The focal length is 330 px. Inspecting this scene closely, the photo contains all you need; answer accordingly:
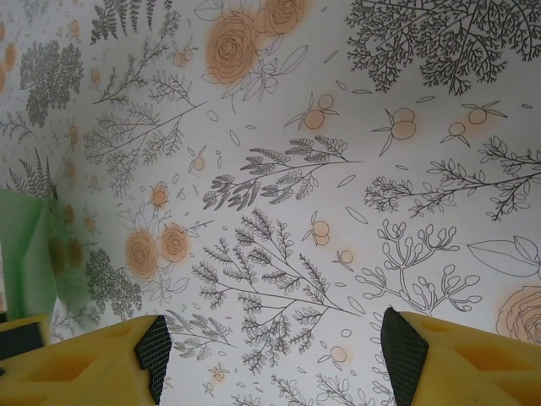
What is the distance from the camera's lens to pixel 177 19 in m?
0.234

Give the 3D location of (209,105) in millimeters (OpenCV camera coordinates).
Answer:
(-43, -65, 221)

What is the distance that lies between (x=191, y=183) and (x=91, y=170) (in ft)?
0.424

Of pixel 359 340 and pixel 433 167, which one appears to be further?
pixel 359 340

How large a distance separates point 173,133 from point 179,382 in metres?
0.189

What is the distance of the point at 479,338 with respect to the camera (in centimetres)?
7.2

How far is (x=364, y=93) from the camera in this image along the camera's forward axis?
6.53 inches

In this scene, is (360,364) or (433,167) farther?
(360,364)

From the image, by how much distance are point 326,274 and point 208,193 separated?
3.83 inches

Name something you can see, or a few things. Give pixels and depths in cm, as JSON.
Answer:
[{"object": "tablecloth", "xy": [338, 169], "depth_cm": 17.5}]

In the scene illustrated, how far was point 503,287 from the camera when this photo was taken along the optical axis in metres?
0.139

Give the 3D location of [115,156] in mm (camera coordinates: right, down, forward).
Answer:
(-134, -40, 280)

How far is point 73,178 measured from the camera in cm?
31.9

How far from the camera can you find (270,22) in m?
0.193

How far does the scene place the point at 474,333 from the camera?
0.074 metres

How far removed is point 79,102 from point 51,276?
0.180 m

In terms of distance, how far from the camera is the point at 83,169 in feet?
1.014

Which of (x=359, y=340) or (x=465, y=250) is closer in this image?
(x=465, y=250)
